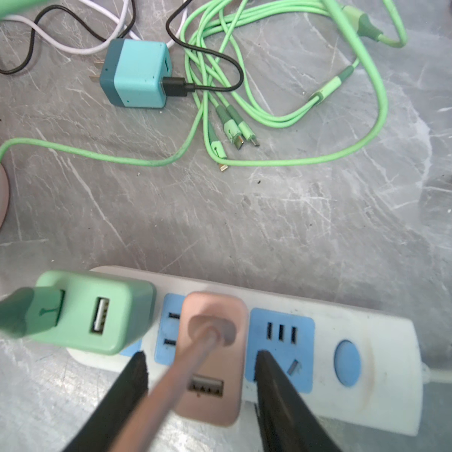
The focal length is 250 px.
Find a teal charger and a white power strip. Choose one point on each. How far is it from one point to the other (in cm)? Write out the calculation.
Teal charger: at (136, 68), depth ≈ 18.4 cm
White power strip: at (379, 402), depth ≈ 12.4 cm
Difference across the image ≈ 23.0 cm
Depth difference = 18.4 - 12.4 = 6.0 cm
Distance = √(difference across the image² + depth difference²) = √(23.0² + 6.0²) = 23.8 cm
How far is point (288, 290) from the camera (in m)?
0.167
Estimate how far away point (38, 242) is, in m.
0.185
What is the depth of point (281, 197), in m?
0.182
